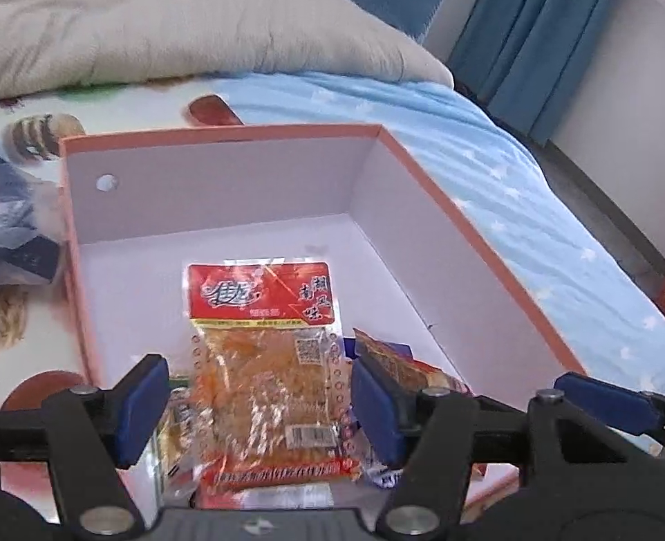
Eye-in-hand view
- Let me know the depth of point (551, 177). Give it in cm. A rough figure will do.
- 209 cm.
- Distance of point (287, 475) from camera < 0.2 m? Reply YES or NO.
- NO.
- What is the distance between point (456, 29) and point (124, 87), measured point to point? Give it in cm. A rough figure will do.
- 199 cm.
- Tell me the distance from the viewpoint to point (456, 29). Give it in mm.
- 2175 mm.
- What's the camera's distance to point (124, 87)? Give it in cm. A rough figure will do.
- 61 cm.
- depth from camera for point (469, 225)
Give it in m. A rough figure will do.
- 0.41 m.
